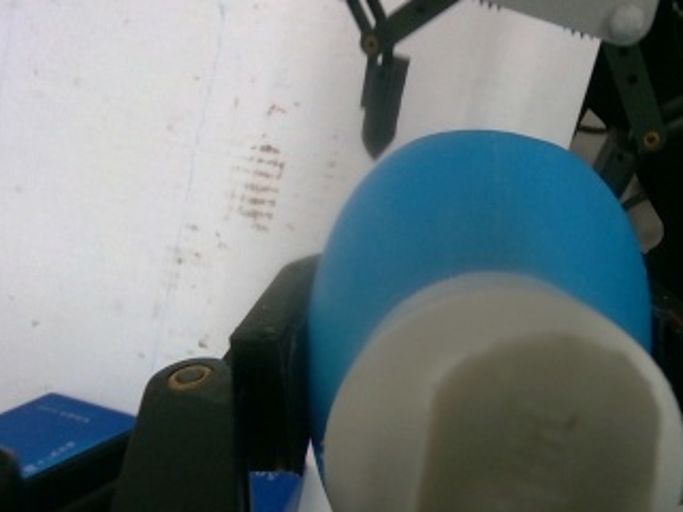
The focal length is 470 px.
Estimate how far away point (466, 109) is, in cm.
38.2
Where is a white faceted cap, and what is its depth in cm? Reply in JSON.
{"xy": [504, 410], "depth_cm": 5.6}
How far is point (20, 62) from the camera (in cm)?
39.4
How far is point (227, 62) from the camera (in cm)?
38.6
